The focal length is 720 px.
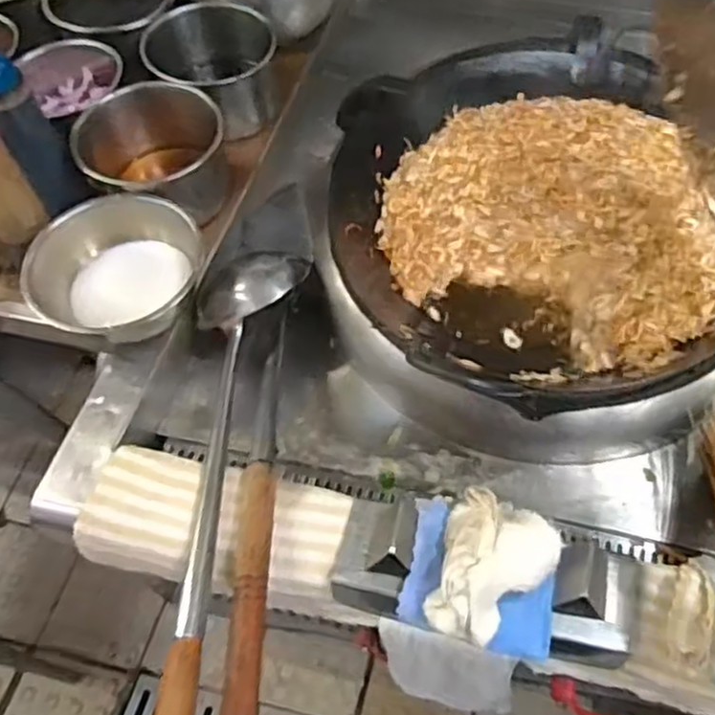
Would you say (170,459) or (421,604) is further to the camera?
(170,459)

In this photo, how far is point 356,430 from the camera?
0.806 metres

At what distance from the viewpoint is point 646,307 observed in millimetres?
663

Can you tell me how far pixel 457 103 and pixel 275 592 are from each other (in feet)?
1.861

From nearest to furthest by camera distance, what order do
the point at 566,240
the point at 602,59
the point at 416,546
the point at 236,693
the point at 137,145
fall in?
the point at 236,693
the point at 416,546
the point at 566,240
the point at 602,59
the point at 137,145

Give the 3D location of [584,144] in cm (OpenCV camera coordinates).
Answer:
(25.8, -24.0, 77.4)

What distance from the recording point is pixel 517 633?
1.914ft

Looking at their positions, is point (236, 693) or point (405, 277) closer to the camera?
point (236, 693)

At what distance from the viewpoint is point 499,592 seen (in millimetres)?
567

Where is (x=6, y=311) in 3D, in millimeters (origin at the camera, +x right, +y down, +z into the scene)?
(-390, -55, 871)

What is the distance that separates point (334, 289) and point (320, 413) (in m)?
0.138

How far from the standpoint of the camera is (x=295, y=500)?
700 mm

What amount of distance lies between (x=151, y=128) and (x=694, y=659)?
0.786m

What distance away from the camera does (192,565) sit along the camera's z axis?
64.3cm

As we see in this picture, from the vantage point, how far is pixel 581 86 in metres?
0.811

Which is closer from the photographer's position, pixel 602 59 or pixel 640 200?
pixel 640 200

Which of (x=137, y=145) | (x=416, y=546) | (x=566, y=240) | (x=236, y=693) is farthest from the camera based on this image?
(x=137, y=145)

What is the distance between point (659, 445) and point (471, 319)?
10.11 inches

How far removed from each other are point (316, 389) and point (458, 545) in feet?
0.953

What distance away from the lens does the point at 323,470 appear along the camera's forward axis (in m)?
0.782

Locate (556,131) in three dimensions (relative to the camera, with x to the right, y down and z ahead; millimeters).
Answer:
(231, -259, 790)

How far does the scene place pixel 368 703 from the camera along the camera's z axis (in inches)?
54.75

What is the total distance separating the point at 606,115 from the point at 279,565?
601mm
